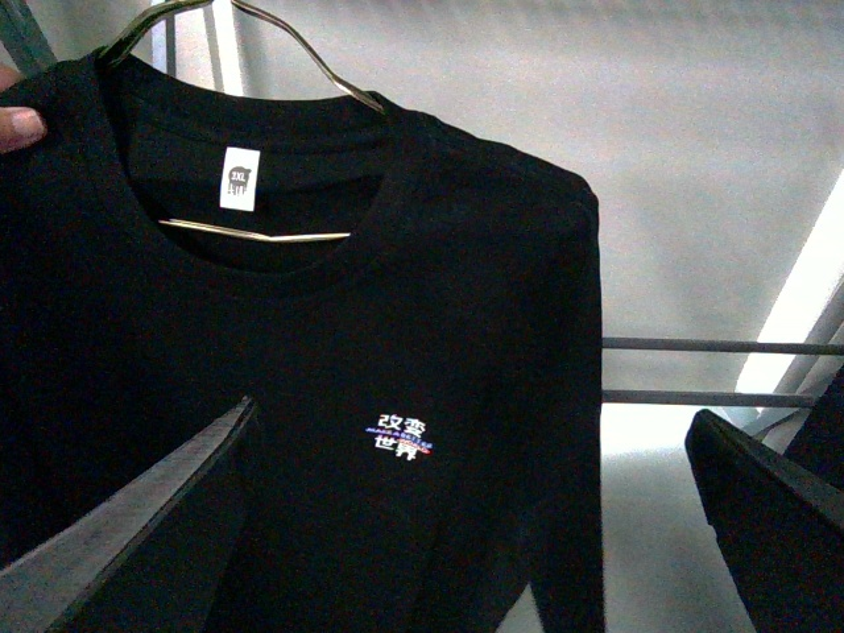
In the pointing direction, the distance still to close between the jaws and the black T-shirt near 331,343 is 0.17 metres.
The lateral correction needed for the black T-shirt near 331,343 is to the left.
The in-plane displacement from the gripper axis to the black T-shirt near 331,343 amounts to 0.06 metres left and 0.09 metres down.
